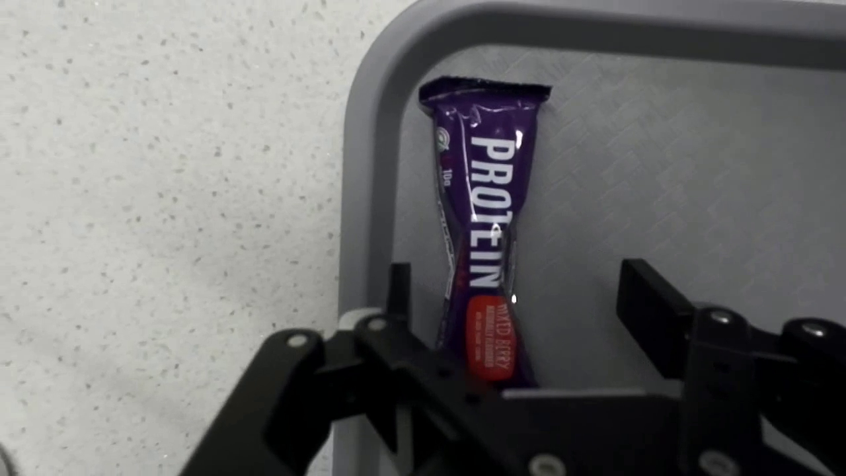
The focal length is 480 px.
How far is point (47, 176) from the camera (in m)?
0.206
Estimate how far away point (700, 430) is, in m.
0.075
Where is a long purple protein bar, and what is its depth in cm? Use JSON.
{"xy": [483, 111], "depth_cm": 17.8}
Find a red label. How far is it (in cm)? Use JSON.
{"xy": [492, 339], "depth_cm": 18.7}
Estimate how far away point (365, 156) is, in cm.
18.5
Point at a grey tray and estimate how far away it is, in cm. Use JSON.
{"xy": [689, 174], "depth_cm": 20.1}
